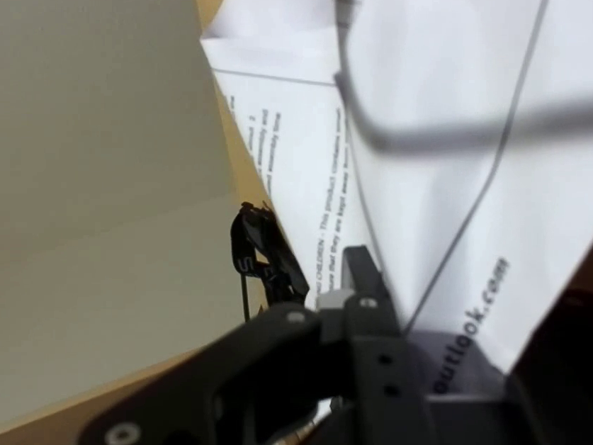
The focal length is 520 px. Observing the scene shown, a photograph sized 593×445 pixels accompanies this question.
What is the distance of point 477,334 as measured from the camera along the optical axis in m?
0.104

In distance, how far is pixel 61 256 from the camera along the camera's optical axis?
1.446m

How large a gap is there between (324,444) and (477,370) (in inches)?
1.32

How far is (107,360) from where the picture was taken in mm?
1252

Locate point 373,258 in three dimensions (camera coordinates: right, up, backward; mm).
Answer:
(23, -11, -154)

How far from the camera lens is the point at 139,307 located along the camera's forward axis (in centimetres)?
134.3

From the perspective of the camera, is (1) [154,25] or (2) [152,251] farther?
(2) [152,251]

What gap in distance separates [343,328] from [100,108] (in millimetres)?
1187

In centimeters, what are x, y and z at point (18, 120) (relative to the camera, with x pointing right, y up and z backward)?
(-60.5, 22.1, -112.2)

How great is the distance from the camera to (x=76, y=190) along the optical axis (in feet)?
4.356

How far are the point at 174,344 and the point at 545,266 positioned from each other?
1271mm

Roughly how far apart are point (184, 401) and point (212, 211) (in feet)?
4.821

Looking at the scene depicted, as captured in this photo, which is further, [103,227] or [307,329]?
[103,227]

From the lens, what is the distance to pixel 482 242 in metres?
0.103

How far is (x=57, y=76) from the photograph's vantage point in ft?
3.554

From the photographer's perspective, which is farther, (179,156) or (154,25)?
(179,156)

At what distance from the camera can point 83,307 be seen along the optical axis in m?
1.344

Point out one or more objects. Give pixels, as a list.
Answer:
- papers (438, 190)
